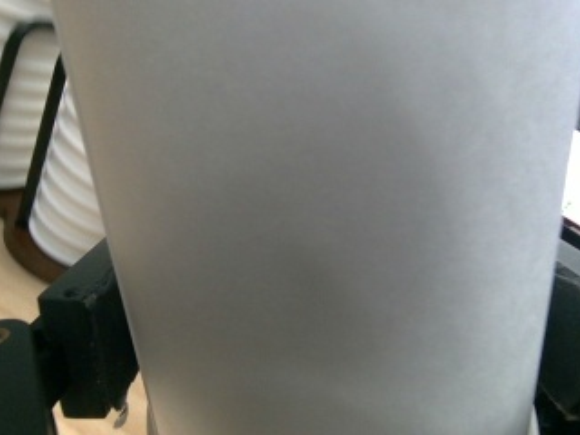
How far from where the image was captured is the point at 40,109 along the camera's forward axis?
0.797 ft

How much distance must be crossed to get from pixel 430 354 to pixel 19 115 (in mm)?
267

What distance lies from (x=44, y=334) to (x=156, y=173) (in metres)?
0.041

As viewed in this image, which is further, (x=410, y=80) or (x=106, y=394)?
(x=106, y=394)

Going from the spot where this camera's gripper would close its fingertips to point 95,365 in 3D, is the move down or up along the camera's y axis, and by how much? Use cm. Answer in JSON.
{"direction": "down", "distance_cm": 1.9}

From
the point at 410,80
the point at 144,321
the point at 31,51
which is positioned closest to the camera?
the point at 410,80

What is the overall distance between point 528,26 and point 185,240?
45 millimetres

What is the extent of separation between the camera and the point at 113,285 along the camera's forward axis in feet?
0.236

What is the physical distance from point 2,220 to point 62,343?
0.241 m

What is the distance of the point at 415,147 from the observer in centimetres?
4.2

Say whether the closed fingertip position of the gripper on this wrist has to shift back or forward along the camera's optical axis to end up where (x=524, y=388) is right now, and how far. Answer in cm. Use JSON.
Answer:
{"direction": "back", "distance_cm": 5.0}

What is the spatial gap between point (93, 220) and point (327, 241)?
0.214 m

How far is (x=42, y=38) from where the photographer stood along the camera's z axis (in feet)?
0.714

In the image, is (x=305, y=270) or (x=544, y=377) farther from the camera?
(x=544, y=377)

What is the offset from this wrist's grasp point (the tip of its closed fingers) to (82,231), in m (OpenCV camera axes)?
(-0.130, 0.001, 0.116)

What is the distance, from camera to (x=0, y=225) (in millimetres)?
251

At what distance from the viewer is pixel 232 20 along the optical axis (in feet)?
0.128

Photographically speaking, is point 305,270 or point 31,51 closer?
point 305,270

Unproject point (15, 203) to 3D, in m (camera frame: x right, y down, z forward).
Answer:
(-0.180, -0.009, 0.256)

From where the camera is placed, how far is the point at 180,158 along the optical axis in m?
0.046

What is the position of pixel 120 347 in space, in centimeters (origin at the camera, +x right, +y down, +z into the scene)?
(-3.2, 2.4, 7.4)

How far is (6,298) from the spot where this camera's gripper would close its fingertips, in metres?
0.194

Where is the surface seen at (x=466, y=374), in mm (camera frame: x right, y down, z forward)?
(25, 22, 55)

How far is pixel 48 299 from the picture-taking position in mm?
65

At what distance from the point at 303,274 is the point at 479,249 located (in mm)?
22

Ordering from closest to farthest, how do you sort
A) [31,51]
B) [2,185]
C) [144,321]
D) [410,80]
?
[410,80] → [144,321] → [31,51] → [2,185]

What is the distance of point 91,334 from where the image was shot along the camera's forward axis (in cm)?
6.6
